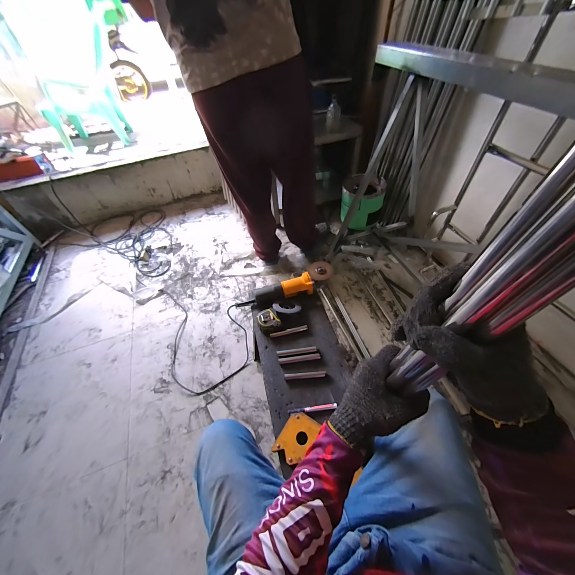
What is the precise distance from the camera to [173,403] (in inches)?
41.26

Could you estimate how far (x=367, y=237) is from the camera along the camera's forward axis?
154.4 cm

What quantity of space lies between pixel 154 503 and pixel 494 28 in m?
2.046

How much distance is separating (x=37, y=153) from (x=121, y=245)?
2.573 ft

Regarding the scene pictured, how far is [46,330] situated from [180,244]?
866 millimetres

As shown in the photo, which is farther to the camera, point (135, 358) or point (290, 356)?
point (135, 358)

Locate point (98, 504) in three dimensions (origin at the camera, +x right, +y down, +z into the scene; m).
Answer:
(-0.661, 0.760, 0.851)

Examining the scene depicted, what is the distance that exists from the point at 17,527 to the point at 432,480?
1.301 m

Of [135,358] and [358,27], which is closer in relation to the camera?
[135,358]

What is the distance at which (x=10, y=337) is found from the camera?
1280 mm

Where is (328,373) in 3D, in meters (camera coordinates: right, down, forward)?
(0.117, 0.247, 0.702)

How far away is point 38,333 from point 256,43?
1691 mm

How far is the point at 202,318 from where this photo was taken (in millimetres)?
1317

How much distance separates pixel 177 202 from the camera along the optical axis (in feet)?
6.584

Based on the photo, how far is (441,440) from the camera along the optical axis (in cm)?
48.7

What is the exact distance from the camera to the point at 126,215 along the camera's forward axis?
1885 mm

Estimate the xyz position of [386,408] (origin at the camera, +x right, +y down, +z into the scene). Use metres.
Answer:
(0.131, 0.159, 0.321)

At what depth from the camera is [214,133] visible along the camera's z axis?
0.908m

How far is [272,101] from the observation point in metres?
0.907

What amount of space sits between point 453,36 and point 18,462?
7.759 feet

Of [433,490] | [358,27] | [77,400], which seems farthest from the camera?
[358,27]

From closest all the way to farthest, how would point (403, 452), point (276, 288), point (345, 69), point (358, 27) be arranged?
point (403, 452) < point (276, 288) < point (358, 27) < point (345, 69)

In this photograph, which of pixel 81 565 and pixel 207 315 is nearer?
pixel 81 565
